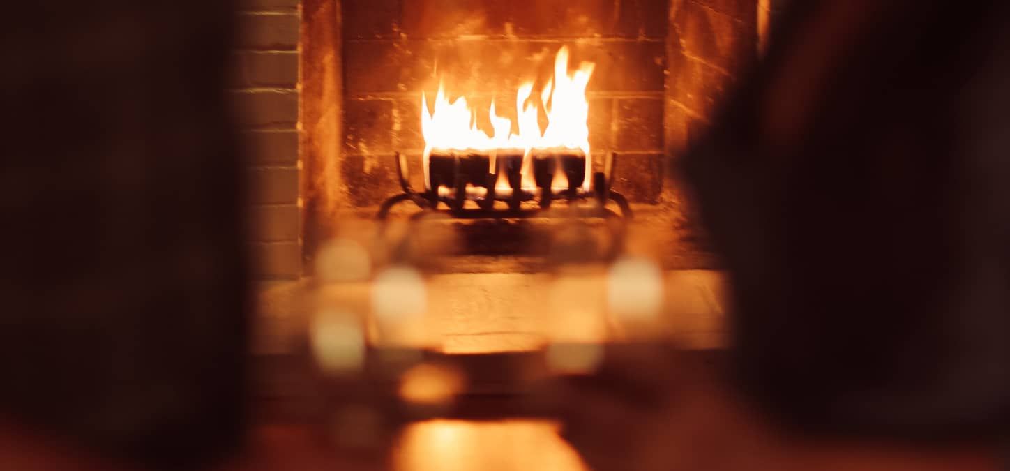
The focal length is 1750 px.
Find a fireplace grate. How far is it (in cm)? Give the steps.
Pixel: (513, 195)
Endpoints: (400, 185), (626, 199)
Apparent span = sqrt((626 - 400)**2 + (199 - 185)**2) = 226 px
Actual span ~ 48.0 cm
Depth = focal length * actual span / apparent span = 1750 * 48.0 / 226 = 371.7 cm
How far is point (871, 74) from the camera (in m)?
2.039
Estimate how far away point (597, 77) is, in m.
3.935
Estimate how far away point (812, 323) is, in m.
2.092
